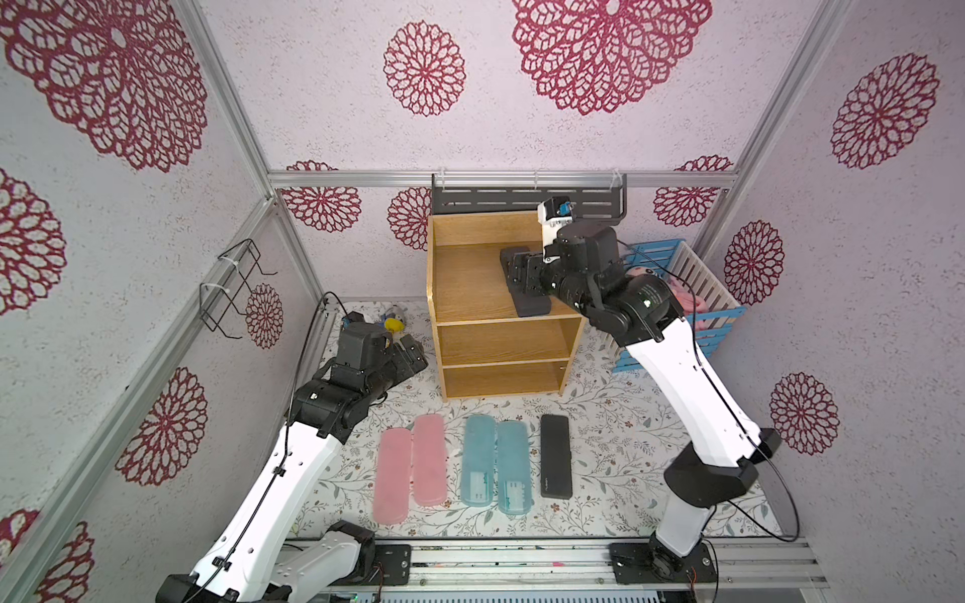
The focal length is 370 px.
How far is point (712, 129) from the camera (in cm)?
88.6
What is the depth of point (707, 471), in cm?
45.7
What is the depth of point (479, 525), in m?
0.808
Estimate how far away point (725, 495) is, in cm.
45.2
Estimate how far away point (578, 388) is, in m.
1.030
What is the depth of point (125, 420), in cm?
55.4
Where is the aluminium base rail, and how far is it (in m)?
(560, 568), 0.760 m
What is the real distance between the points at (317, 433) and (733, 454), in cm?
49.0
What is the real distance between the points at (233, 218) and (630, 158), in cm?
95.5
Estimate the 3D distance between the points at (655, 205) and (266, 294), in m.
1.080
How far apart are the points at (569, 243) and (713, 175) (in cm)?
76.9
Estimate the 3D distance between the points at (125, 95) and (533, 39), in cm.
71.5
